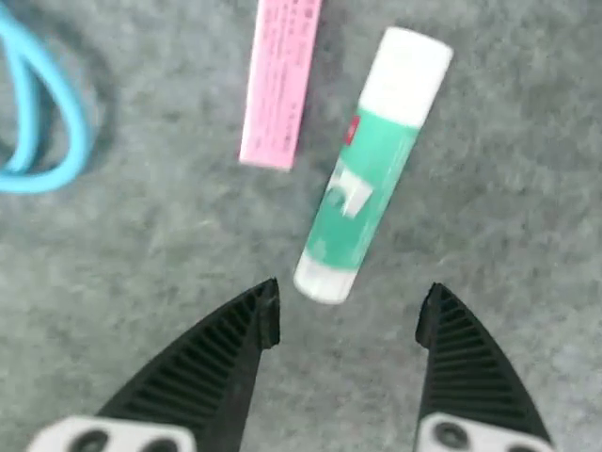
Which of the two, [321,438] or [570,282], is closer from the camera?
[570,282]

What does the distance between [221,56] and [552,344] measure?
0.17 meters

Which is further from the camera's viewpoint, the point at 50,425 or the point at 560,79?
the point at 50,425

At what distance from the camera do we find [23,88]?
12.9 cm

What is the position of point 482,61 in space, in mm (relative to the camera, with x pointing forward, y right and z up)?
(133, 54, 51)

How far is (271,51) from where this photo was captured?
0.12m

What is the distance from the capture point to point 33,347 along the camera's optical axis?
164mm

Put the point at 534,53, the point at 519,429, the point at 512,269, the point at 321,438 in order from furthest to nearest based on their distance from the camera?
the point at 321,438
the point at 512,269
the point at 534,53
the point at 519,429

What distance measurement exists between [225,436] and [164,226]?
3.23 inches

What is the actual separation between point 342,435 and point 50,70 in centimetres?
17.9

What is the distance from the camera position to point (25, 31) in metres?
0.12

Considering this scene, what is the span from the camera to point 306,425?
0.610 ft

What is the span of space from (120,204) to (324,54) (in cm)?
8.4

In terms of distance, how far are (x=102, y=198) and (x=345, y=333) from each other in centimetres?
10.2

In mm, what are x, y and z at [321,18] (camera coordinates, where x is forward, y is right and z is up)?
(127, 3, 62)

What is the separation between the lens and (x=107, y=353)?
167 mm

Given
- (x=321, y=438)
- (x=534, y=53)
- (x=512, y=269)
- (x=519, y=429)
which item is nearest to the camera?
(x=519, y=429)

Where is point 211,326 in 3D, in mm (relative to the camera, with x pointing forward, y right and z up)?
(108, -25, -25)

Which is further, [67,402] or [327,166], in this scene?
[67,402]

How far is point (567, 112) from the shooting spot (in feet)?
0.46

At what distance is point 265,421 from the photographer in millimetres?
184

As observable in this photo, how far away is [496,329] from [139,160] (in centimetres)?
14.9

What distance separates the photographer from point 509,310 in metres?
0.17
